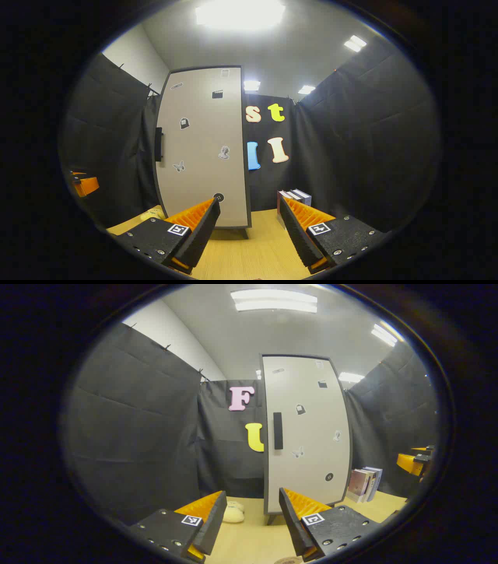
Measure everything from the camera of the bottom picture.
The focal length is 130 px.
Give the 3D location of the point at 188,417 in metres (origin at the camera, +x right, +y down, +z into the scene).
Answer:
(-0.598, -0.089, 1.145)

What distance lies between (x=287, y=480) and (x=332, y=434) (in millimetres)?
306

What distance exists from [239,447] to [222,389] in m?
0.82

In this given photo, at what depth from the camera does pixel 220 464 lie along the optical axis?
1.10 m

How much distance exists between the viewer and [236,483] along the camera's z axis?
1.05m

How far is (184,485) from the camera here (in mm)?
885

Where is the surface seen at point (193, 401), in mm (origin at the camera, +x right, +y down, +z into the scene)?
(-600, -298, 1234)

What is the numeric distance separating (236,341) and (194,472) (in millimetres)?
2596

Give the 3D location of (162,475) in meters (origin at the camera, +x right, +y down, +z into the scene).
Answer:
(-0.654, 0.437, 0.717)

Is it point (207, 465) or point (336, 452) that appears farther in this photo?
point (207, 465)

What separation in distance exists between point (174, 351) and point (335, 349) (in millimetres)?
3008

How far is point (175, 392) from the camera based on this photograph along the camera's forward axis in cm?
98.8

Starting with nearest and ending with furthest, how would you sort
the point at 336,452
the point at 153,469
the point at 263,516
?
the point at 336,452, the point at 263,516, the point at 153,469

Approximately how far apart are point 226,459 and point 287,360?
102.7cm

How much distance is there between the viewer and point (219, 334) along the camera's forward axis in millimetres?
1697

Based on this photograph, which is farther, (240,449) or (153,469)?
(240,449)

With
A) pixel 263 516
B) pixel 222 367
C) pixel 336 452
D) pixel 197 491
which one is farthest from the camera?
pixel 222 367

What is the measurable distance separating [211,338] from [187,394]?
5.543 feet

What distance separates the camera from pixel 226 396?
1.40 m

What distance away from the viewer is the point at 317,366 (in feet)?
1.75

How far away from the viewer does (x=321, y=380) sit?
51.7cm

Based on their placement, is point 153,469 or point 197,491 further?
point 197,491

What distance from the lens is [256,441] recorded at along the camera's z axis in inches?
47.63
